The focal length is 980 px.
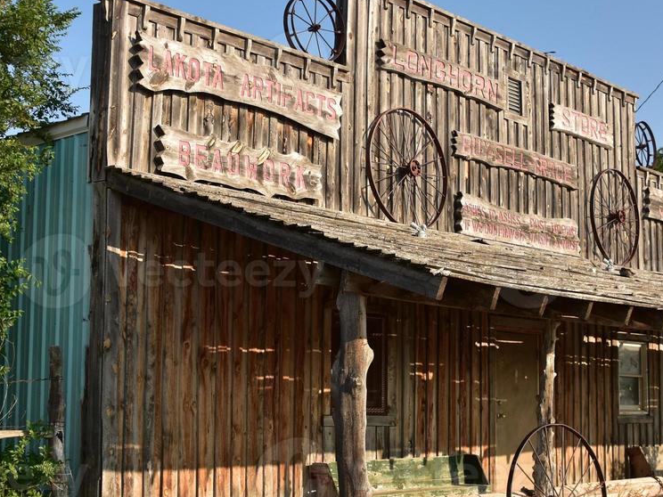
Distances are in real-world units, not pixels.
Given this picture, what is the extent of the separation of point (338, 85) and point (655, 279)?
6.15 meters

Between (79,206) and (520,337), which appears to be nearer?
(79,206)

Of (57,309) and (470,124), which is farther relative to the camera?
(470,124)

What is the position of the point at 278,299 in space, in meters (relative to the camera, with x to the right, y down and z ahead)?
(-0.54, 0.52, 9.96)

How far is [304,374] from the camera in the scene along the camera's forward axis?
33.1 ft

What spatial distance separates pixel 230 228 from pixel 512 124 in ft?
21.6

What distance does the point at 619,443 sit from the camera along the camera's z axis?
1440 cm

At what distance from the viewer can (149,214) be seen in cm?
907

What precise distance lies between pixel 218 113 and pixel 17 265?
241 cm

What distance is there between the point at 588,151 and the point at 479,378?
180 inches

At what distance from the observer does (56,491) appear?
27.2 ft

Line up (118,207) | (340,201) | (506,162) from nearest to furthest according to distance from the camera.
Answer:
1. (118,207)
2. (340,201)
3. (506,162)

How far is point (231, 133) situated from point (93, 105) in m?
1.44

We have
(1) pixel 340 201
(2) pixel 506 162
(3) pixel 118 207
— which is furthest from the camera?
(2) pixel 506 162

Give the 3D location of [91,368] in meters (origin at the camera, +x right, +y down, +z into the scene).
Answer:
(-2.11, 1.06, 8.65)

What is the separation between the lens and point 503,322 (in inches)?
495

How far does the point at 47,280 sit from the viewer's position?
9.53 metres

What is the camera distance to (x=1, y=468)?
789cm

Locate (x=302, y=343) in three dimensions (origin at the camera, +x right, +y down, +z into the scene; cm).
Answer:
(-30, 98, 1011)

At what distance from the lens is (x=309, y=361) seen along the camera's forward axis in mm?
10156

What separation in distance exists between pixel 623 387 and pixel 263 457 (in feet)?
24.1

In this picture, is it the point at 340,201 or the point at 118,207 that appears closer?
the point at 118,207

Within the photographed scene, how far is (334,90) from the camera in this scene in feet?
36.1
